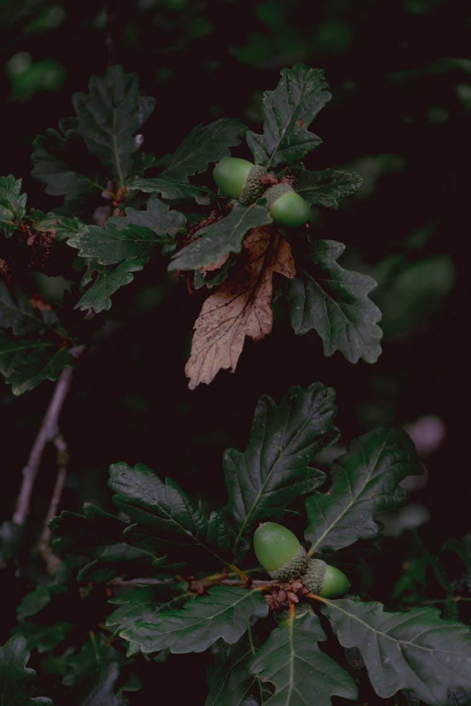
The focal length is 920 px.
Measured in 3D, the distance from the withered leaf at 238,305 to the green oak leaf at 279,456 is 2.7 in.
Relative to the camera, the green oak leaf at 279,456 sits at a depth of 14.4 in.
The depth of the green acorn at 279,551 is 13.5 in.
